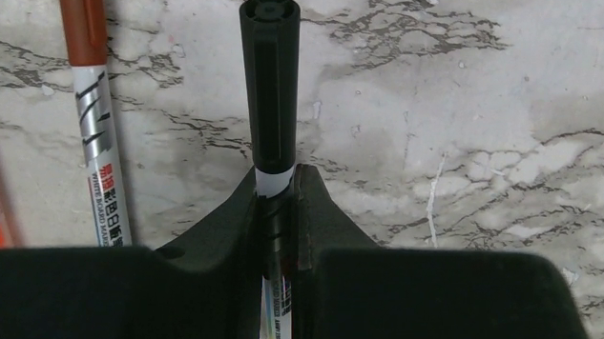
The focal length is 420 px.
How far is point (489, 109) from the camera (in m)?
0.165
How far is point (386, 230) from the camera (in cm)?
16.8
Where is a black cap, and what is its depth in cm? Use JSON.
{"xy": [270, 11], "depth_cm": 8.1}
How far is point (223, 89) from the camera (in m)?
0.143
